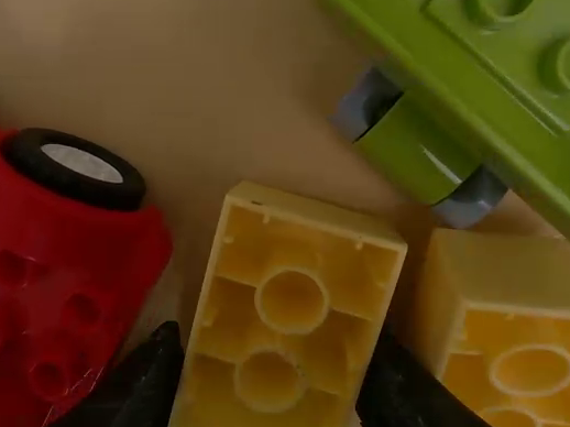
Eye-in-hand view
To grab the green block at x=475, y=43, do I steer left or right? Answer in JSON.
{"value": "right"}
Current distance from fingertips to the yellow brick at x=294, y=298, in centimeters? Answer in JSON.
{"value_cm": 2.3}
